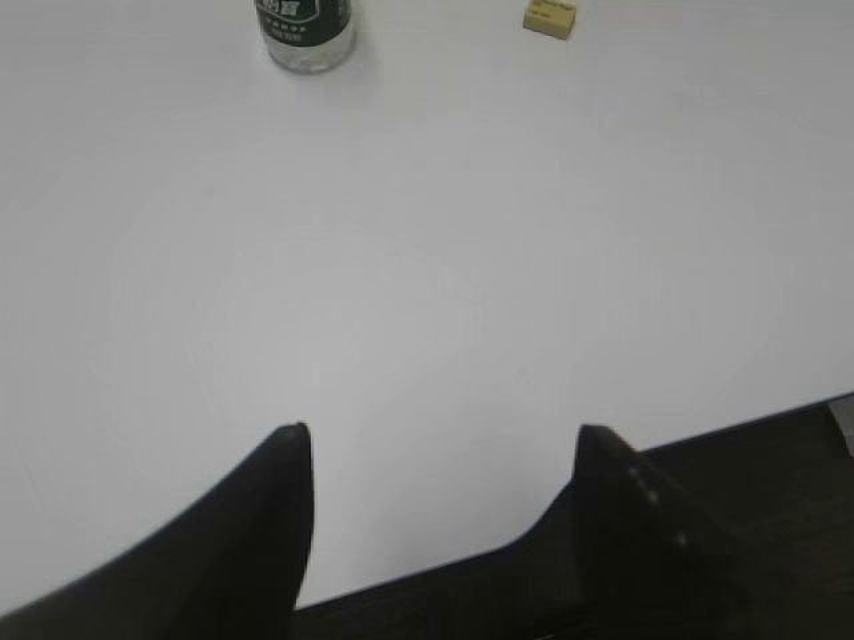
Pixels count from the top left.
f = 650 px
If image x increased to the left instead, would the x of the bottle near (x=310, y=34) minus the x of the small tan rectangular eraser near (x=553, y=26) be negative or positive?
Positive.
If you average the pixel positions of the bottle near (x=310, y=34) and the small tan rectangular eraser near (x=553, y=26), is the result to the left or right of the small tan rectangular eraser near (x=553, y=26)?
Left.
